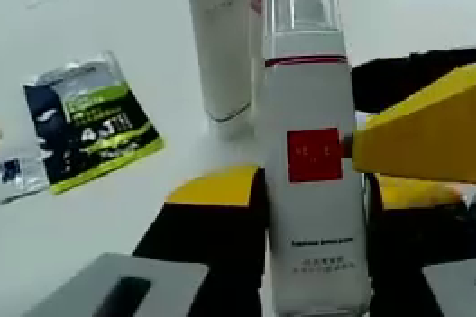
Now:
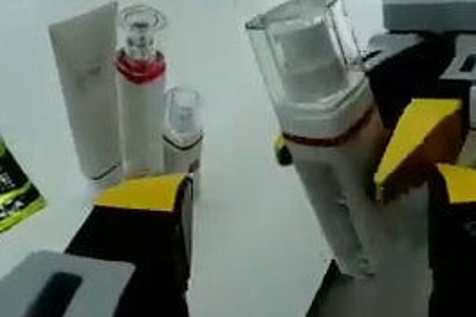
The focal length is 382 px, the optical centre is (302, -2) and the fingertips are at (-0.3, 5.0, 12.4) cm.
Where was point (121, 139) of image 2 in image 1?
[252, 82]
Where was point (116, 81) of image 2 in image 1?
[249, 20]
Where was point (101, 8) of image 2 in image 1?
out of view
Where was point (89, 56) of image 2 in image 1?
out of view
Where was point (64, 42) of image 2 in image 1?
out of view
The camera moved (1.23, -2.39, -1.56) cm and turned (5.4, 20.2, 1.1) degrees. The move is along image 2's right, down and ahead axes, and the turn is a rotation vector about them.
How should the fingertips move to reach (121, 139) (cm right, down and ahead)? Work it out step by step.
Same point in image 1: (252, 82)
Lens distortion: too large to triangulate
Depth by eye ≈ 31.3 cm
Right of the camera ≈ -17.0 cm
Down from the camera ≈ 13.3 cm
Offset = (right, down, depth) − fingertips = (-17.0, 13.3, 31.3) − (-0.3, 5.0, 12.4) = (-16.7, 8.3, 18.9) cm
If I closed now, would that point be between the fingertips? no
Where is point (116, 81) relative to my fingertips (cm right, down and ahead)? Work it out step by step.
Same point in image 1: (249, 20)
Lens distortion: too large to triangulate
Depth by eye ≈ 27.3 cm
Right of the camera ≈ -14.8 cm
Down from the camera ≈ 6.6 cm
Offset = (right, down, depth) − fingertips = (-14.8, 6.6, 27.3) − (-0.3, 5.0, 12.4) = (-14.5, 1.6, 14.9) cm
If I closed now, would that point be between the fingertips? no
